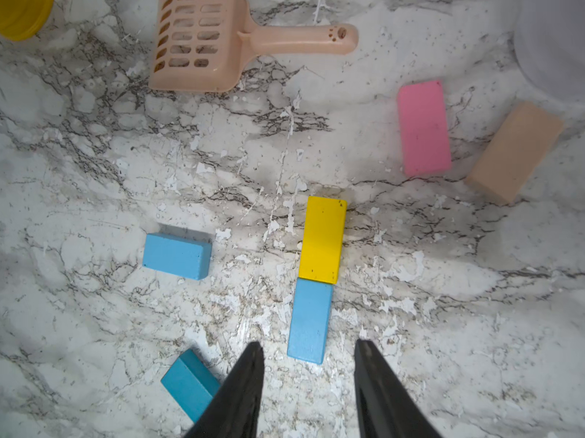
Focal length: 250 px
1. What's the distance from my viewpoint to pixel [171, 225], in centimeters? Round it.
Close to 24 cm.
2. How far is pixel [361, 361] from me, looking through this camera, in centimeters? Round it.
About 9 cm from the camera.
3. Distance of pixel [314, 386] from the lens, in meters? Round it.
Estimated at 0.20 m.
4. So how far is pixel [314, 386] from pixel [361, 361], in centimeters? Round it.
They're about 14 cm apart.
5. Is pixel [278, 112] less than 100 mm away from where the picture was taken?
nope
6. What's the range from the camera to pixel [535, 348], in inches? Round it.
Approximately 7 in.
